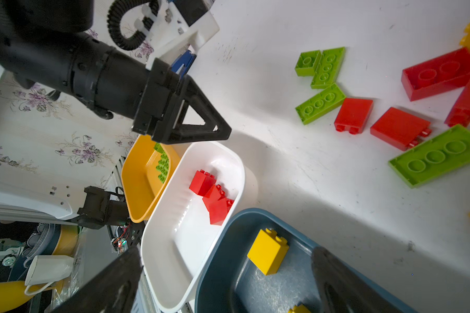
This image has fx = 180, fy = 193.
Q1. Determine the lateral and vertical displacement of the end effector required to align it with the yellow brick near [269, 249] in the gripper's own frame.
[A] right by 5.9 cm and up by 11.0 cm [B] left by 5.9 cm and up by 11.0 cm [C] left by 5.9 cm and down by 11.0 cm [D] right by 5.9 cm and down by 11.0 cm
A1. D

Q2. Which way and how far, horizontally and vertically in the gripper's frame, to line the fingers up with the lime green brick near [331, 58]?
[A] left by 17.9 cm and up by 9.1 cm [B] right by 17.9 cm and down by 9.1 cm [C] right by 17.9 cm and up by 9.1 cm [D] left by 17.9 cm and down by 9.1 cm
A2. C

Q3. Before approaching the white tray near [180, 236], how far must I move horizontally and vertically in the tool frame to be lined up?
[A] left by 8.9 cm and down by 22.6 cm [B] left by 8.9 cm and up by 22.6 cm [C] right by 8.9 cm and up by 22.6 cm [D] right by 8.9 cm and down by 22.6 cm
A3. A

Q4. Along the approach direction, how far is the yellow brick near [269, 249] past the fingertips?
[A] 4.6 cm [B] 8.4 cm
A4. B

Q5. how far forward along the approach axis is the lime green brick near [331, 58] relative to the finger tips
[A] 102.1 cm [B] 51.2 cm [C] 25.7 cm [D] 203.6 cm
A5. C

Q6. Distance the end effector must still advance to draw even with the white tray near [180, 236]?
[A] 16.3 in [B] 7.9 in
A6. B

